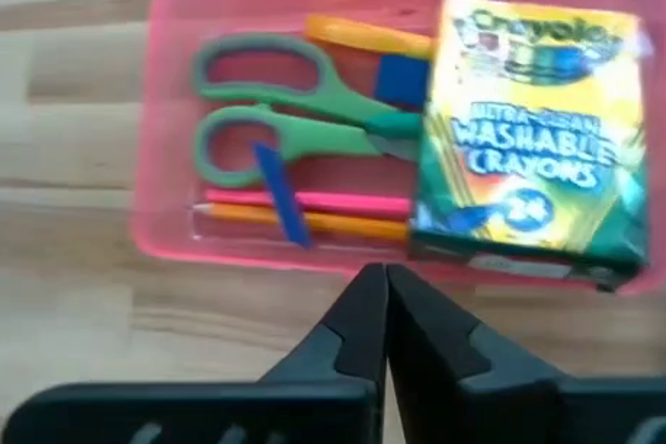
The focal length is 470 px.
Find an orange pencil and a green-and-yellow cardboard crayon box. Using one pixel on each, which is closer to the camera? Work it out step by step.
Orange pencil: pixel (362, 227), depth ≈ 21.1 cm
Green-and-yellow cardboard crayon box: pixel (531, 200), depth ≈ 15.7 cm
Compare the depths: 15.7 < 21.1
Answer: green-and-yellow cardboard crayon box
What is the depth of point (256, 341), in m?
0.222
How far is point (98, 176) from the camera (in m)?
0.245
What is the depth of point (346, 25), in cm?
21.4
